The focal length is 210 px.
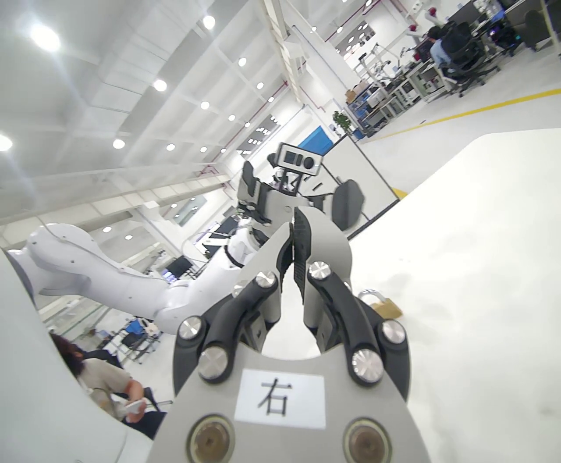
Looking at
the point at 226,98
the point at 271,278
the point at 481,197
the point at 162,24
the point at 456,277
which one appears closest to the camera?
the point at 271,278

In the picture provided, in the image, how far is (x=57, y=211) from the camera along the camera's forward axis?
10.841 ft

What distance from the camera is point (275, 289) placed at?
0.084 meters

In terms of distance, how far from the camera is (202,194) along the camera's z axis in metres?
5.950

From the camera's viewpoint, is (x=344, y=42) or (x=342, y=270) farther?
(x=344, y=42)

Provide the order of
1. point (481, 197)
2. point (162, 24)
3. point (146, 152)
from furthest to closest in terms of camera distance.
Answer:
point (146, 152)
point (162, 24)
point (481, 197)

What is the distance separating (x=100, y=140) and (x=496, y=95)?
5.441 metres

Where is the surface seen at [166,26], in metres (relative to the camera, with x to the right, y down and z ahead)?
(-1.556, -2.574, 2.568)

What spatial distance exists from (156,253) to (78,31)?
4.482 meters

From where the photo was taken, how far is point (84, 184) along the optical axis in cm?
350.4

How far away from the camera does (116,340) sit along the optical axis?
4147mm

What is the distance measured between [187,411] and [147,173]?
18.464 ft

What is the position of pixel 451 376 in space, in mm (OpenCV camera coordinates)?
(161, 150, 188)

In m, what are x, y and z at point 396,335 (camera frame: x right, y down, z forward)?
(0.037, 0.038, 0.068)

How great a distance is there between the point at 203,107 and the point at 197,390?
5.340 metres

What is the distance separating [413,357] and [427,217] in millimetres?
280

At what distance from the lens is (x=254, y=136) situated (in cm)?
611.4

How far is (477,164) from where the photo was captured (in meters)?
0.406

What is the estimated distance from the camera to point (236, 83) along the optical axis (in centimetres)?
465.9

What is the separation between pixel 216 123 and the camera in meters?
5.269

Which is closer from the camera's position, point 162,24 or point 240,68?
point 162,24

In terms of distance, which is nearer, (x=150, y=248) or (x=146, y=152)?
(x=146, y=152)

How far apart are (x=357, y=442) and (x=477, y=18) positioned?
513.1 centimetres
